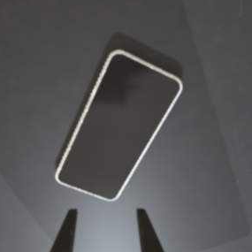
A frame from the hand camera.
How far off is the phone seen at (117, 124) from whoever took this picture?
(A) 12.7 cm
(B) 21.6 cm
B
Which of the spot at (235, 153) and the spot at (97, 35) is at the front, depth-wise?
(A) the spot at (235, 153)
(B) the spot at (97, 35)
B
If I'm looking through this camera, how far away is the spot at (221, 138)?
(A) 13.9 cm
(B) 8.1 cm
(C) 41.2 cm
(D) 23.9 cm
D
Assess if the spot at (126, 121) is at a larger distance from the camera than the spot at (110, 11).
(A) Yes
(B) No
A
